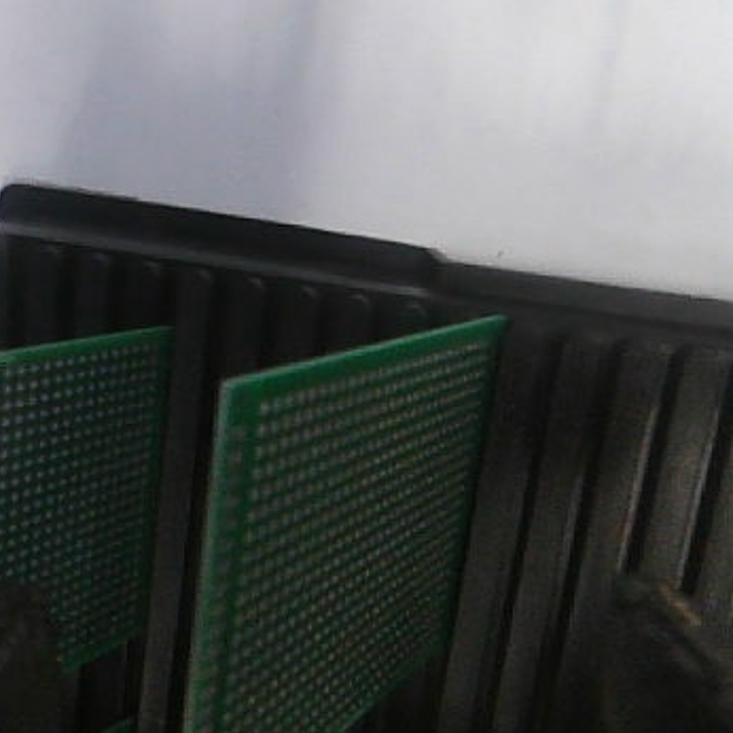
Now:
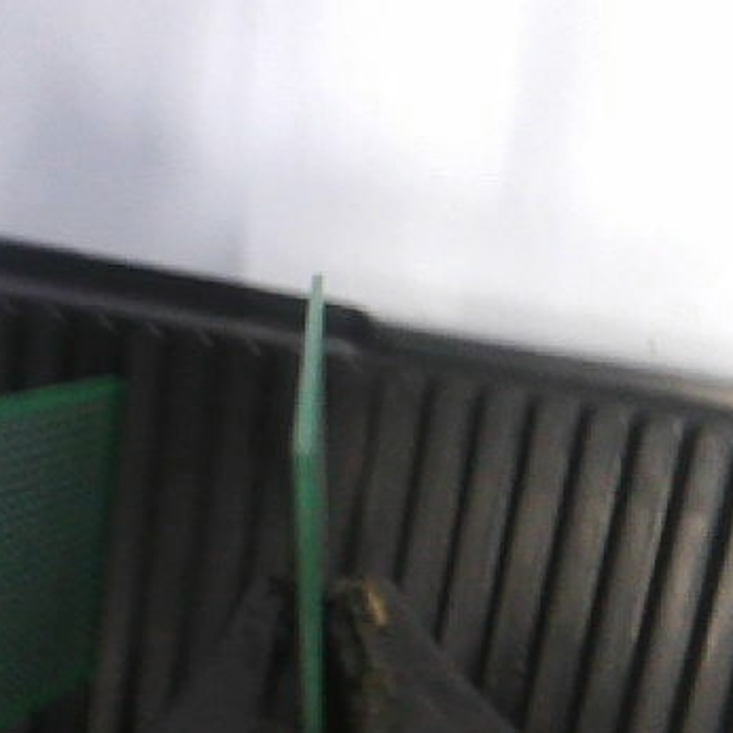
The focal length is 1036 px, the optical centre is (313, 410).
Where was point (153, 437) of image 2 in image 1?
[200, 386]
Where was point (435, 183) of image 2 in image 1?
[510, 108]
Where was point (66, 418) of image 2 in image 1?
[101, 361]
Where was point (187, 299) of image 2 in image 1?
[243, 244]
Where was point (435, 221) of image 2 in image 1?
[510, 150]
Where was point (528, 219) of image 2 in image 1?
[615, 143]
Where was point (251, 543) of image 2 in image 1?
hidden
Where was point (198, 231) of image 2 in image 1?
[254, 172]
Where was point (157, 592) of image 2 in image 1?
[208, 551]
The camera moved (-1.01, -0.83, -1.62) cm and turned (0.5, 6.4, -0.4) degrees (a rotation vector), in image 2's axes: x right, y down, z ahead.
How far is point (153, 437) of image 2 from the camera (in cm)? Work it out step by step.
Same point in image 1: (200, 386)
Lens distortion: small
With the camera's turn undone = (200, 386) rotated by (-0.5, -6.4, 0.4) degrees = (81, 393)
Shift in x = 81 - 153 = -72 px
Pixels from centre = 81 - 313 = -232 px
Depth = (focal length × move right - pixels from centre × move ahead) / shift = (1036 × (-1.01) - (-232) × (-1.62)) / (-72) = (-1046.36 - 375.84) / (-72) = -1422.2 / (-72) = 19.8 cm
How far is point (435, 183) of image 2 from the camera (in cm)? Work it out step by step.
Same point in image 1: (510, 108)
Lens distortion: small
With the camera's turn undone = (510, 108) rotated by (-0.5, -6.4, 0.4) degrees = (394, 123)
Shift in y = 123 - 183 = -60 px
Pixels from centre = 123 - 410 = -287 px
Depth = (focal length × move down - pixels from centre × move ahead) / shift = (1036 × (-0.83) - (-287) × (-1.62)) / (-60) = (-859.88 - 464.94) / (-60) = -1324.82 / (-60) = 22.1 cm
